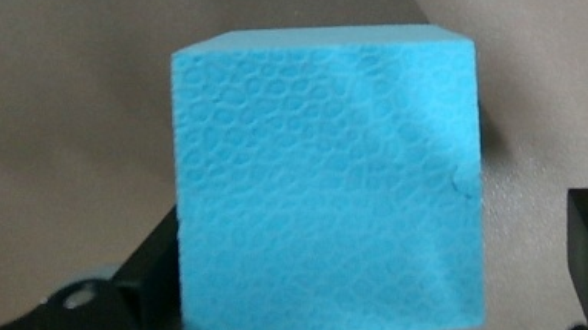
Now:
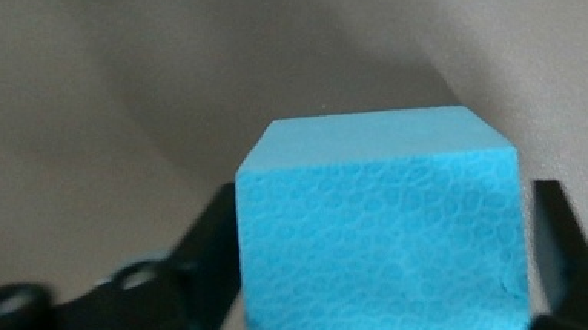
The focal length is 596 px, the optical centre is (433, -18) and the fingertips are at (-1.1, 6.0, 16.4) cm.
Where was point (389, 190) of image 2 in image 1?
[336, 79]
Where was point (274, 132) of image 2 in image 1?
[227, 36]
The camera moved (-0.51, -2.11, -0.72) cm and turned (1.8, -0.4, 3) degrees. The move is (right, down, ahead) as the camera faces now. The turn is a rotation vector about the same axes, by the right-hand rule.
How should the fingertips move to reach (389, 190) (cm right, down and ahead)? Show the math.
In image 1: (336, 79)
Lens distortion: small
Without the rotation = (336, 79) rotated by (-1.8, 0.4, -3) degrees = (345, 103)
Shift in y = 103 − 190 = -87 px
Pixels from centre = 103 − (-18) = 121 px
Depth = (focal length × move down − pixels from centre × move ahead) / shift = (596 × (-2.11) − 121 × (-0.72)) / (-87) = (-1257.56 − (-87.12)) / (-87) = -1170.44 / (-87) = 13.5 cm
Right of the camera = (x − centre x) × depth / focal length = (389 − 433) × 13.5 / 596 = -1.0 cm
Down from the camera = (y − centre y) × depth / focal length = (190 − (-18)) × 13.5 / 596 = 4.7 cm
Offset = (right, down, depth) − fingertips = (-1.0, 4.7, 13.5) − (-1.1, 6.0, 16.4) = (0.1, -1.3, -2.9) cm
Between the fingers? maybe
